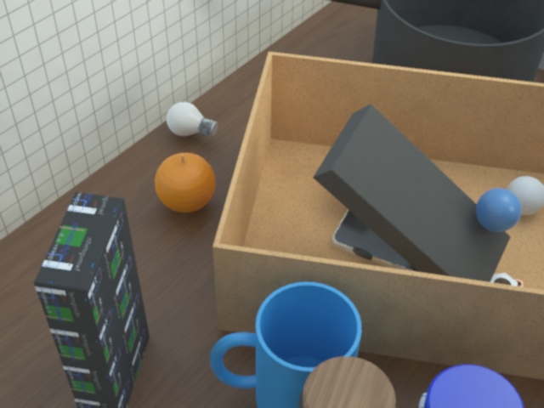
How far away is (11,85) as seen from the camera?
2.570 ft

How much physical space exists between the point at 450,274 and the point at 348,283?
0.113 metres

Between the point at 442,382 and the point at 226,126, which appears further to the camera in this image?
the point at 226,126

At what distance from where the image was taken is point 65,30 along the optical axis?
2.635 ft

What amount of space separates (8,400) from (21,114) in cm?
29.4

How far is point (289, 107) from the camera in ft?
2.808

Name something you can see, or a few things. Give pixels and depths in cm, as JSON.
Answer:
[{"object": "box", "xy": [95, 301], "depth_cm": 54.8}]

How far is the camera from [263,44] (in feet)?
3.638

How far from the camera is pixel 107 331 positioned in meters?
0.586

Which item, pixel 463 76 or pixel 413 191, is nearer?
pixel 413 191

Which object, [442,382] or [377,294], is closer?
[442,382]

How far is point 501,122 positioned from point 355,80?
15.7 cm

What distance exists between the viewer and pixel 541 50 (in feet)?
2.897

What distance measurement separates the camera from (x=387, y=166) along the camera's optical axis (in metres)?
0.693

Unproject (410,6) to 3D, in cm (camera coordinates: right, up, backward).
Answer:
(17.6, 25.1, -100.9)

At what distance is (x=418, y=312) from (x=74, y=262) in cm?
28.4

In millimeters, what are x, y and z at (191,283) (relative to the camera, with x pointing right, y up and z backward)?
(-77, -76, -763)

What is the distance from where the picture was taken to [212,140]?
89.6 cm
